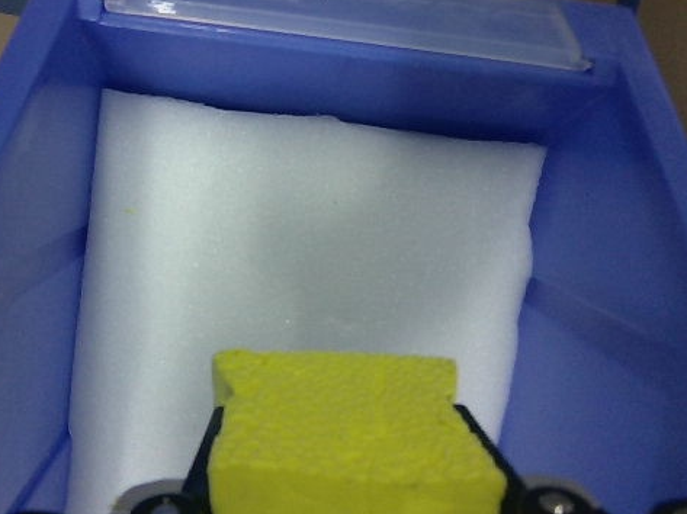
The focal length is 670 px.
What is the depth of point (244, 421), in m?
0.13
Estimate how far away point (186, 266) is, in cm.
25.3
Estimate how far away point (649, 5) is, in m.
0.28
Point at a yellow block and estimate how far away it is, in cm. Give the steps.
Location: (344, 449)
Endpoints: (212, 450), (484, 450)
Size in the image = 484 - 212 = 272 px
Actual size ~ 5.1 cm
Depth = focal length * actual size / size in the image = 670 * 5.1 / 272 = 12.6 cm
